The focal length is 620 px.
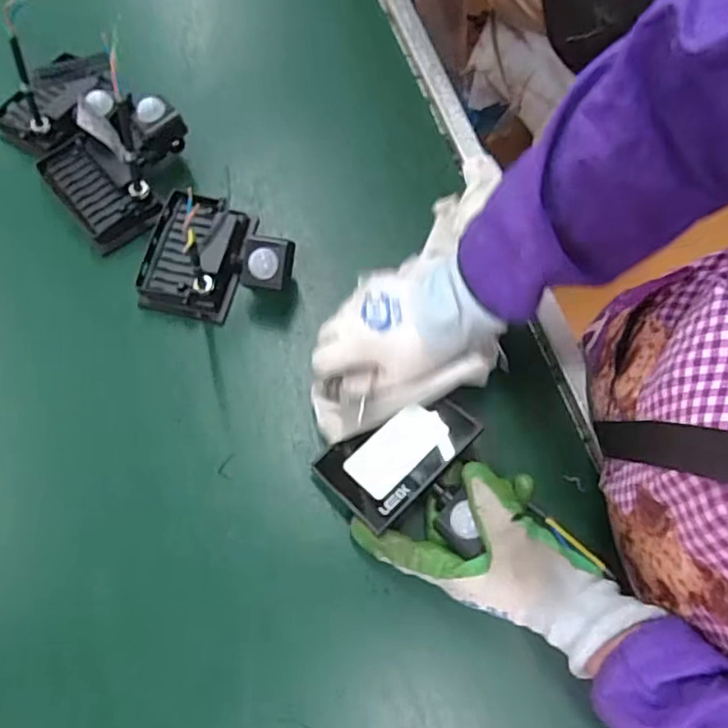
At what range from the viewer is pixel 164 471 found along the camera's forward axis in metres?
0.520

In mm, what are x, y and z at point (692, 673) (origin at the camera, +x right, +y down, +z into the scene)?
(162, 153, 309)

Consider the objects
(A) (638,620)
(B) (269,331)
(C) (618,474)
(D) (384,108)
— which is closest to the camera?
(A) (638,620)

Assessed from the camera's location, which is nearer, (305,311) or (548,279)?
(548,279)

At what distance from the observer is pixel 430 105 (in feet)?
2.047

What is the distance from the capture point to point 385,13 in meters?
0.674

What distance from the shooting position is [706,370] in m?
0.319

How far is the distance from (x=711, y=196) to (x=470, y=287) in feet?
0.498

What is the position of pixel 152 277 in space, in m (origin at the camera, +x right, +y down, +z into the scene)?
(-0.177, -0.073, 0.511)

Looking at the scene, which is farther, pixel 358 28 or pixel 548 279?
pixel 358 28

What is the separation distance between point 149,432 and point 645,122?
0.433m

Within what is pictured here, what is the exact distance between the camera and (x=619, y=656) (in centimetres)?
32.7

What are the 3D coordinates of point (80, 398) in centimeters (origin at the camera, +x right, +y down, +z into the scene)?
(-25.3, 3.1, 54.9)

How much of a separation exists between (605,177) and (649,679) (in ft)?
0.876

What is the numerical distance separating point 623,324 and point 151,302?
0.374 m

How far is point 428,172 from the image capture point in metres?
0.596

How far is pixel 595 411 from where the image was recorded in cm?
45.9

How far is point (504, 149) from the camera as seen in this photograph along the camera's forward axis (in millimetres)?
1138

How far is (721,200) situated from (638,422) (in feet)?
0.444

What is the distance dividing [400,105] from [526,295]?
0.321m

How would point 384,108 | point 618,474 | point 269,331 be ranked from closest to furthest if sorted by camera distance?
point 618,474 → point 269,331 → point 384,108

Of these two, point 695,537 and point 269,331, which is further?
point 269,331

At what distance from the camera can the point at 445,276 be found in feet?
1.452
